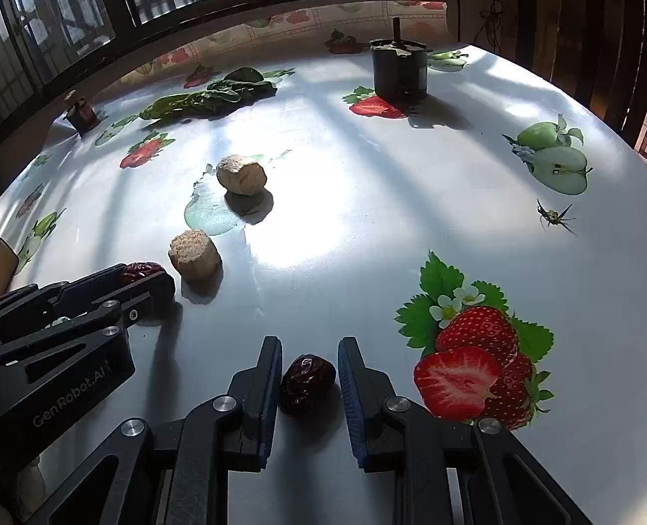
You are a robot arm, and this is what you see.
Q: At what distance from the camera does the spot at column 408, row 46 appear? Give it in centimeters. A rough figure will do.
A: 25 cm.
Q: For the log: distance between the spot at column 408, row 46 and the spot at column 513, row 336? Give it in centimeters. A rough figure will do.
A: 29 cm.
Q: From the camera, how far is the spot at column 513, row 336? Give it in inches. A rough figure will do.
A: 5 in.
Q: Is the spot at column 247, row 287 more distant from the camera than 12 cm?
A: Yes.
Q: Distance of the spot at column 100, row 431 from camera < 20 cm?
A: Yes.
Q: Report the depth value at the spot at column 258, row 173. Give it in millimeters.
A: 193 mm.
